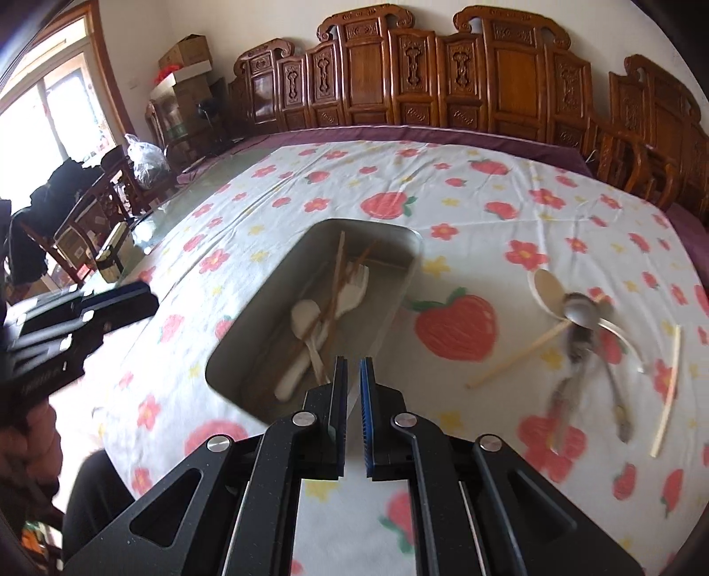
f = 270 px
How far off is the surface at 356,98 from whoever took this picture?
43 inches
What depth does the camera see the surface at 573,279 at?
9 inches
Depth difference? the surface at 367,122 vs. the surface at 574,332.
38 inches
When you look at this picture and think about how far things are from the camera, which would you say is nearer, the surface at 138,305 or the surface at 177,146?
the surface at 138,305
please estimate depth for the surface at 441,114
38 inches
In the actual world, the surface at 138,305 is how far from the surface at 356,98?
55 inches
